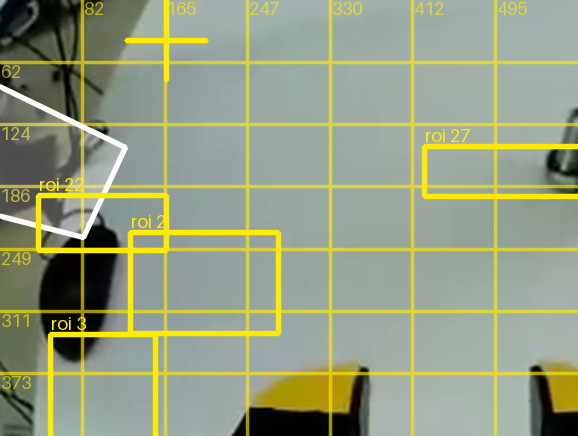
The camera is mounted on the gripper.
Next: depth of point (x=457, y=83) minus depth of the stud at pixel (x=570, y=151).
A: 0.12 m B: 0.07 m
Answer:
A
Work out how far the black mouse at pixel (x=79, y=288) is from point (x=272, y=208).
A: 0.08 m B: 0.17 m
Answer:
B
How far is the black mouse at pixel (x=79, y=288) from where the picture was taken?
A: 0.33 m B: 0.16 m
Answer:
A
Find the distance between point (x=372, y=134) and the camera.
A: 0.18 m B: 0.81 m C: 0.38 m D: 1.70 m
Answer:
C
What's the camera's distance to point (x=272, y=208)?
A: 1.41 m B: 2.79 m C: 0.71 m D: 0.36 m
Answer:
D
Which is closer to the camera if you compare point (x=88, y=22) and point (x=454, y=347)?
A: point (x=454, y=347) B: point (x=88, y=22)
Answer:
A
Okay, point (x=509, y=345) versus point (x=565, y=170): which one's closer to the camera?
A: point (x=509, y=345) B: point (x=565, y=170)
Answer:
A
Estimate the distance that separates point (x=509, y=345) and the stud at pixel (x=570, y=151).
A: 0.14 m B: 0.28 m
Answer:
A
